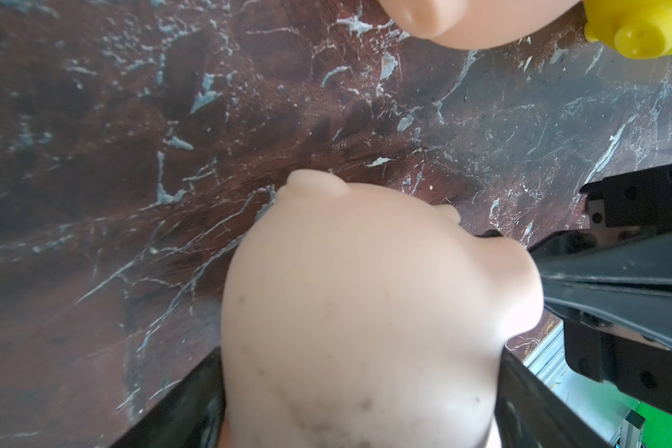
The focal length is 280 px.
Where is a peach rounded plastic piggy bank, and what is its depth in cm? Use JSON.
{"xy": [375, 307], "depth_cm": 7.1}
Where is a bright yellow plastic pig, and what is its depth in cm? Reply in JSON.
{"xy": [670, 21], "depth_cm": 16.6}
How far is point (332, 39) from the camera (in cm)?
13.6
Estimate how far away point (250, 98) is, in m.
0.125
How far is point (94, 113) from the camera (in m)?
0.101
